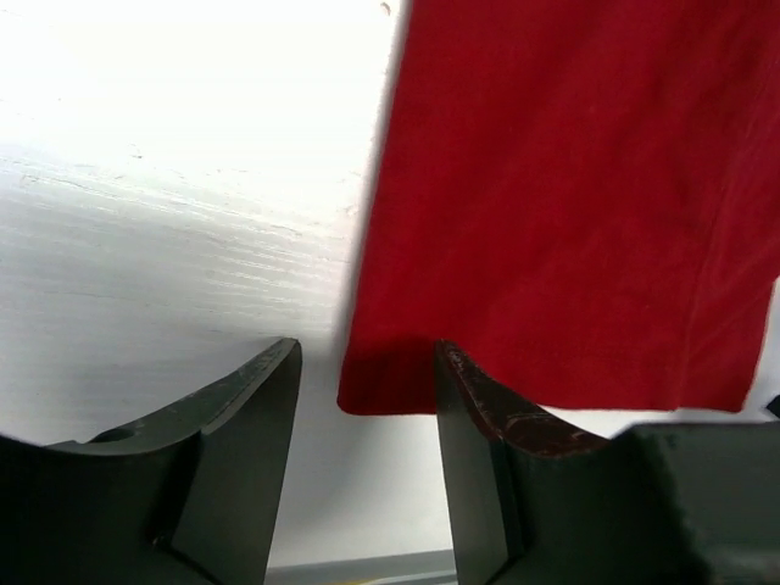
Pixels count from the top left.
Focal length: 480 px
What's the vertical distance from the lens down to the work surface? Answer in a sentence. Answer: The camera is at 141mm.
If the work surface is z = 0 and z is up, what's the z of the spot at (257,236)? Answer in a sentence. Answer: Its height is 0mm.
